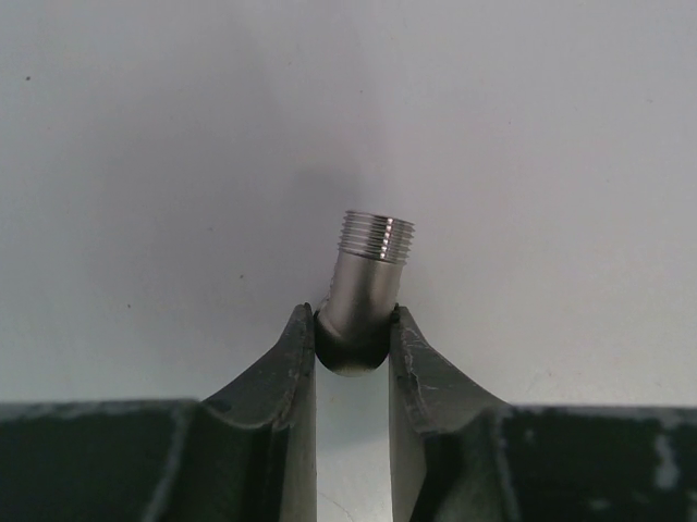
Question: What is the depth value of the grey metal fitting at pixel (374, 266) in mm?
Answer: Roughly 124 millimeters.

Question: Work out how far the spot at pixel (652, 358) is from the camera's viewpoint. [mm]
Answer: About 149 millimeters from the camera.

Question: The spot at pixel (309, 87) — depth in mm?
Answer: 153 millimeters from the camera.

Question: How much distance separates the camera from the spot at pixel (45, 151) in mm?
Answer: The camera is 155 millimeters from the spot at pixel (45, 151).

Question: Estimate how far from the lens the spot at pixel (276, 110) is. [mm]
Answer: It's roughly 153 millimeters from the lens.

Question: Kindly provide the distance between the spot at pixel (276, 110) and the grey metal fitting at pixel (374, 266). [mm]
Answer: They're about 66 millimeters apart.

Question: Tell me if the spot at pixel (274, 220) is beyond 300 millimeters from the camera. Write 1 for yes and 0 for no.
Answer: 0

